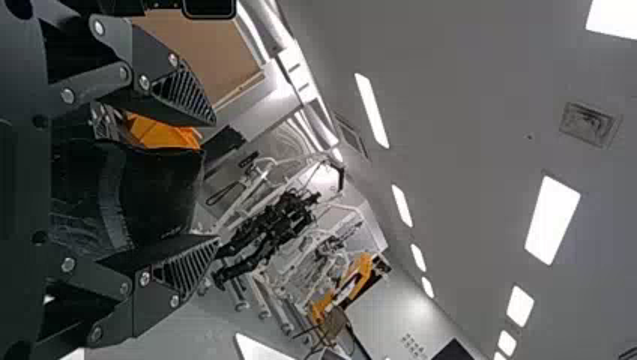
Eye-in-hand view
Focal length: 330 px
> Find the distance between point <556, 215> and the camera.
2.62 meters
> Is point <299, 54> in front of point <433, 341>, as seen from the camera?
yep
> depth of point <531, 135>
2.38 meters
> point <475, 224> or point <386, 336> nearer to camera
point <475, 224>
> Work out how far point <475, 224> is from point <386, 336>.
4.79 meters
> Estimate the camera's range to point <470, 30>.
2.24 meters
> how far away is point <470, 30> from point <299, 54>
3.39 meters
